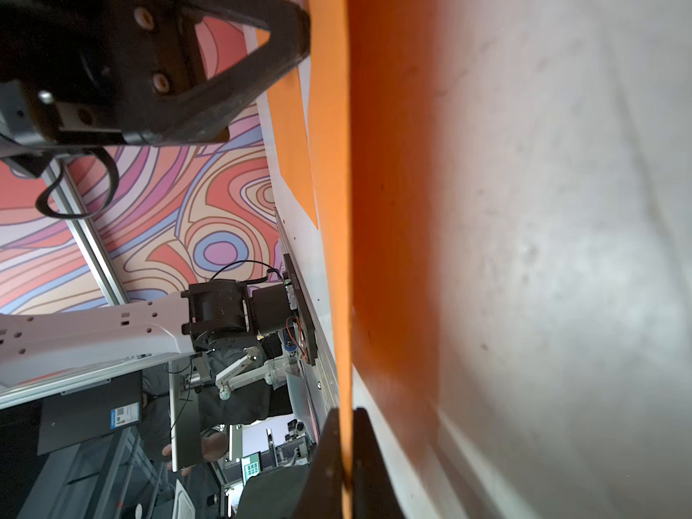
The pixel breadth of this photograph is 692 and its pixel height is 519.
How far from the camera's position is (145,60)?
0.417ft

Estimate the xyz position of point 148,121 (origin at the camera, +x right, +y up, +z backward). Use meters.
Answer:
(-0.088, 0.058, -0.133)

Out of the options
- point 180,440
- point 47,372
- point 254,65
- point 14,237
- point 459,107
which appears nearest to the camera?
point 459,107

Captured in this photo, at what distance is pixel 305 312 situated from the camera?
37.3 centimetres

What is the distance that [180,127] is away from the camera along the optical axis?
0.135 meters

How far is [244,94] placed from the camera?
136 millimetres

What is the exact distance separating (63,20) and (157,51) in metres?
0.031

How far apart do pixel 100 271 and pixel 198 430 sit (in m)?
0.558

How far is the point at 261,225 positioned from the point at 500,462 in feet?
2.283

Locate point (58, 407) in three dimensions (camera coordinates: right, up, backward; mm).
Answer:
(-756, -364, -786)

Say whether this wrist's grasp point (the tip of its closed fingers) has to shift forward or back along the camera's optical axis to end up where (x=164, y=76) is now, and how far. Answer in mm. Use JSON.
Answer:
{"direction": "forward", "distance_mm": 37}

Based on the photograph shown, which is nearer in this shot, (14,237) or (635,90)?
(635,90)

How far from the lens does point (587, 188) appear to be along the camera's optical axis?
3.3 centimetres

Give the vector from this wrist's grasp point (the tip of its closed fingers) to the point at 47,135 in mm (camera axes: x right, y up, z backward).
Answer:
(-118, 95, -20)

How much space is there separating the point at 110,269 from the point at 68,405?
0.445 meters

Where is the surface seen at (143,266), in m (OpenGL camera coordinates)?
(-0.449, -0.015, -0.661)

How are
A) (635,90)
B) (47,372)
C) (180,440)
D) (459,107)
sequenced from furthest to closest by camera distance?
1. (180,440)
2. (47,372)
3. (459,107)
4. (635,90)

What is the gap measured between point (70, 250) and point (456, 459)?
79.4 centimetres

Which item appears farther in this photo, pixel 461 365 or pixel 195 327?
pixel 195 327

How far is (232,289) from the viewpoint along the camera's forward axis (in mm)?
415

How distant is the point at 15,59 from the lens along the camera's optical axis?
109 mm

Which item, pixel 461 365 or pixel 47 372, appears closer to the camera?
pixel 461 365

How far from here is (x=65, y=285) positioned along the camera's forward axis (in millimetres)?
629

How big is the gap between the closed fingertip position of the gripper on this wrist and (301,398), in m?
0.692

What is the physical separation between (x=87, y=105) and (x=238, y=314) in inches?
12.24

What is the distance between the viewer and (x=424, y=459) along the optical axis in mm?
100

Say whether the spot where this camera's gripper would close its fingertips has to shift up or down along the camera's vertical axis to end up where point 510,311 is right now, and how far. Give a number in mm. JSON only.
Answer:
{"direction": "up", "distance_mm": 42}
